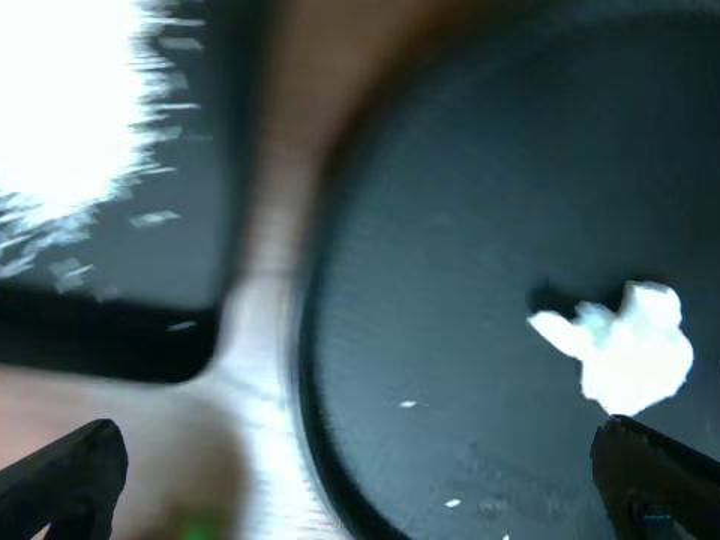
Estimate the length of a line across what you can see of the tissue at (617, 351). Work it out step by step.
Actual size ~ 6.0 cm
Edges: (601, 304), (638, 412)
Apparent size = sqrt((638 - 601)**2 + (412 - 304)**2) = 114 px
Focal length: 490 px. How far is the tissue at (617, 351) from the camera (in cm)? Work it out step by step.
Distance from the camera = focal length * actual size / apparent size = 490 * 6.0 / 114 = 25.8 cm
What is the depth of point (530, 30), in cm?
21.0
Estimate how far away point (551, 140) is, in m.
0.226
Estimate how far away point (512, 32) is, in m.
0.209
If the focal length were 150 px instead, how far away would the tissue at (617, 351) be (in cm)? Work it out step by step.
Distance from the camera = focal length * actual size / apparent size = 150 * 6.0 / 114 = 7.9 cm
